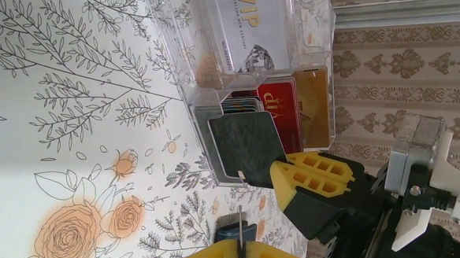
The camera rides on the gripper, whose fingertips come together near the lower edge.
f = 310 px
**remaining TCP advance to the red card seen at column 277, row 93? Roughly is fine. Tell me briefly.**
Roughly 7in.

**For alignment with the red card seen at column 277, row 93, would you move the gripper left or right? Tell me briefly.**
The answer is right.

